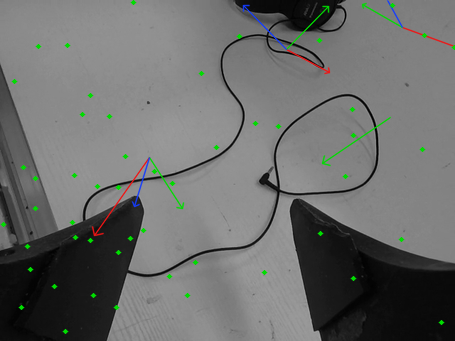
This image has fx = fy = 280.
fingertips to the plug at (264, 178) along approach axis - 4.5 inches
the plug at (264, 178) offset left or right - Right: 1.9 inches
